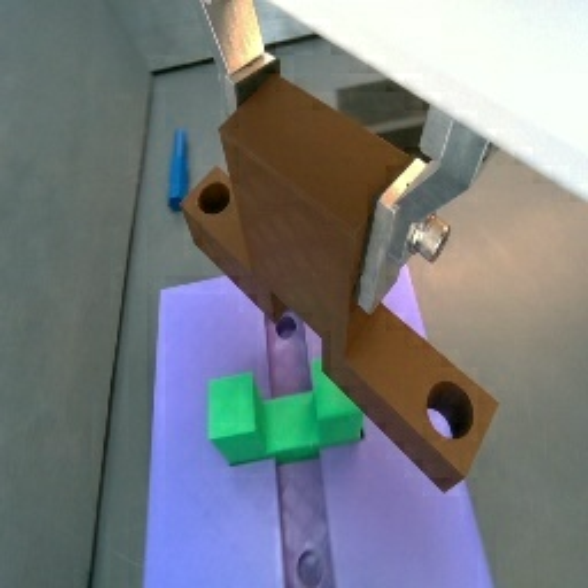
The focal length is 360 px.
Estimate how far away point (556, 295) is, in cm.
35.2
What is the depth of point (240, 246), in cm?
21.9
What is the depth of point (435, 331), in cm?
35.3
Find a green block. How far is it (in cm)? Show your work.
Location: (235, 412)
Edge pixels: (232, 376), (239, 463)
Apparent span = sqrt((239 - 232)**2 + (463 - 376)**2) = 87 px
Real span ~ 5.8 cm
Depth = focal length * real span / apparent span = 360 * 5.8 / 87 = 24.0 cm
